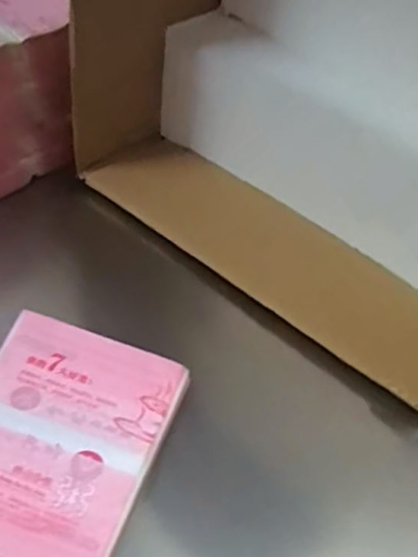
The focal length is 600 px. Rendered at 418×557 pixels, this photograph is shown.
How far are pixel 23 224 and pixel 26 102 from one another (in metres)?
0.10

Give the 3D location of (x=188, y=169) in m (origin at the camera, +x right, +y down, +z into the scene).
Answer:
(-0.019, -0.093, 0.542)

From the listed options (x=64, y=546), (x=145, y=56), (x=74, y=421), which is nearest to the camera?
(x=64, y=546)

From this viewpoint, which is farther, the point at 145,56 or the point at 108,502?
the point at 145,56

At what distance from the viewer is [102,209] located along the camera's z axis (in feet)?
1.76

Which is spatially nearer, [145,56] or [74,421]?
[74,421]

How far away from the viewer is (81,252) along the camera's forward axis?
0.57 meters

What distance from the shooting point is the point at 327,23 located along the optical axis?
57.7 cm

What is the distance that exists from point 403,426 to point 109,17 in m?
0.39

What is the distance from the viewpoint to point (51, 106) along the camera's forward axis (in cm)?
53.5

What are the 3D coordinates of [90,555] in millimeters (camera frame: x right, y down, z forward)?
(-65, 152, 310)

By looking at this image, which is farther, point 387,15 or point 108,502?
point 387,15

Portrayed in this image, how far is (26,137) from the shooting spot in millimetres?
530

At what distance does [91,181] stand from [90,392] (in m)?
0.23

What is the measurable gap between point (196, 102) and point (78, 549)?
42.8cm

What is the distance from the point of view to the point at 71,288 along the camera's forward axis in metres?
0.59

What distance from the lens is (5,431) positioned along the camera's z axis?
0.35 metres

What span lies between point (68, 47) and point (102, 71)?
61mm

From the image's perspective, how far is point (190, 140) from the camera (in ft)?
2.02

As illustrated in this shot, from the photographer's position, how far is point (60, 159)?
1.892ft

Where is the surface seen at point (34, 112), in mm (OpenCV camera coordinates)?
(-149, -139, 525)

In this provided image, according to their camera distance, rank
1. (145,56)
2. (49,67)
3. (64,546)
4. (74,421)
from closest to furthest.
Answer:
(64,546)
(74,421)
(49,67)
(145,56)

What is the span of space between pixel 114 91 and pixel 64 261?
16.2 cm
